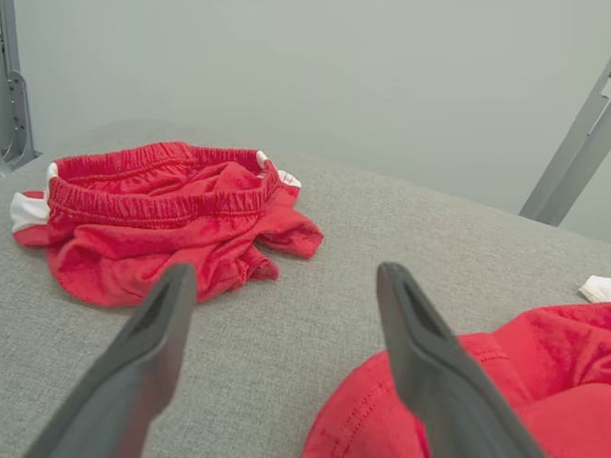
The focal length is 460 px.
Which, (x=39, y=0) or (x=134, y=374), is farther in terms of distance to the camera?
(x=39, y=0)

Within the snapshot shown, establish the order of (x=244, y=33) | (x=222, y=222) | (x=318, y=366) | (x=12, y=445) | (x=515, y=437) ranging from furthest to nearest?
(x=244, y=33), (x=222, y=222), (x=318, y=366), (x=12, y=445), (x=515, y=437)

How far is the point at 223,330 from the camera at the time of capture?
0.269m

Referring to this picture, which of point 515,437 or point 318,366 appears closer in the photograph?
point 515,437

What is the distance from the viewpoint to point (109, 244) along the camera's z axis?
26.8 centimetres

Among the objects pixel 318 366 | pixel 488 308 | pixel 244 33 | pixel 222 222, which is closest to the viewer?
pixel 318 366

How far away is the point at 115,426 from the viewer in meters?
0.066

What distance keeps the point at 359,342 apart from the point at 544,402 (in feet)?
0.343

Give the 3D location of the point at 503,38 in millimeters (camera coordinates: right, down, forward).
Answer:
(289, -279, 696)

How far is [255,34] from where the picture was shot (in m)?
0.747

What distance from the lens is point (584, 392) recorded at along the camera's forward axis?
0.831 ft

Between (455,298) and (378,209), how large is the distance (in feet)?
0.405

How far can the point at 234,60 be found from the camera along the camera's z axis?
772 millimetres

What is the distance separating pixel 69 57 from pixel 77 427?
3.011 ft

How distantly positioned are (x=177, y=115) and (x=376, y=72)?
36.3cm

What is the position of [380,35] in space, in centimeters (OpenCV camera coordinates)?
(11.4, -29.6, 71.9)

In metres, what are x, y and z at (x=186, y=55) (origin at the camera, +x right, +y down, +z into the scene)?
(-0.203, -0.298, 0.779)

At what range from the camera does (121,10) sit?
29.82 inches

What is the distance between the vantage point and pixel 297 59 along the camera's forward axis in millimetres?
754

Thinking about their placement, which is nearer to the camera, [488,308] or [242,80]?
[488,308]

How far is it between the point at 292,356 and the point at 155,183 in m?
0.146

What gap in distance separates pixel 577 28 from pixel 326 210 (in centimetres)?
52.7

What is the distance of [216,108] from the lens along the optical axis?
2.687ft
